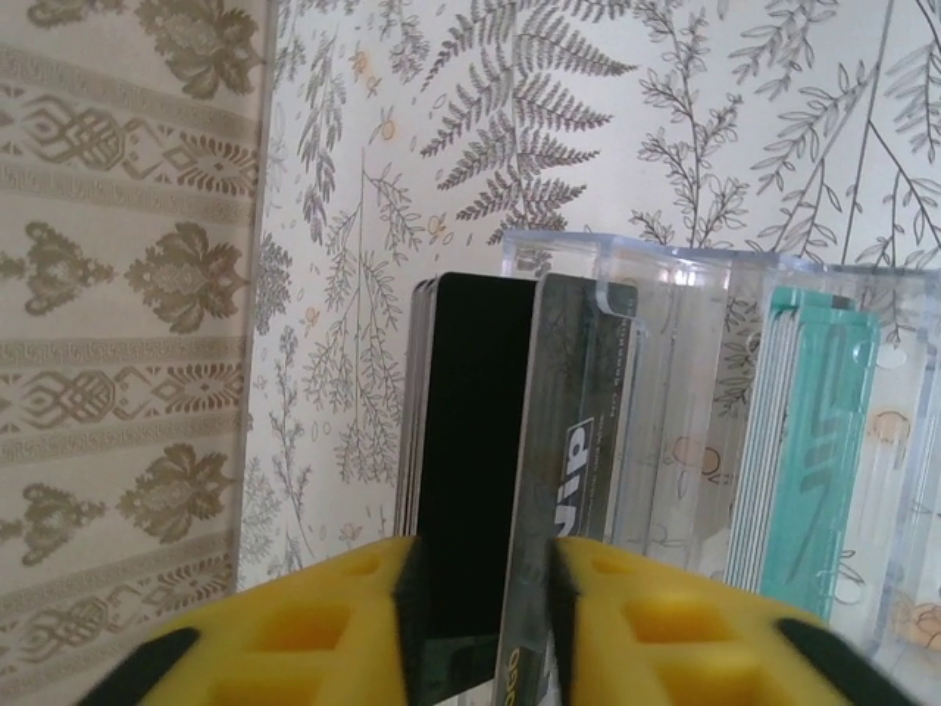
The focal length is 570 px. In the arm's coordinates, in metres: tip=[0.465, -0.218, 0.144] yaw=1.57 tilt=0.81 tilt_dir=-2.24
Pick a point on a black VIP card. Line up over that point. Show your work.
Black VIP card: pixel (580, 349)
Spot straight below the gripper: (603, 511)
Error right in the image ≈ 0.001 m
Error up in the image ≈ 0.035 m
Image right, in the arm's axes = (cos(yaw), sin(yaw)) = (cos(1.57), sin(1.57)) = (0.001, 1.000)
Image up, in the arm's axes = (-sin(yaw), cos(yaw)) = (-1.000, 0.001)
Move = error right * image right + error up * image up = 0.001 * (0.001, 1.000) + 0.035 * (-1.000, 0.001) = (-0.035, 0.001) m
Goal = tip + move = (0.465, -0.218) + (-0.035, 0.001) = (0.430, -0.217) m
Distance to move = sqrt((-0.035)^2 + 0.001^2) = 0.035 m
Lined up to begin with (within 0.02 m)? 0.035 >= 0.02, so no
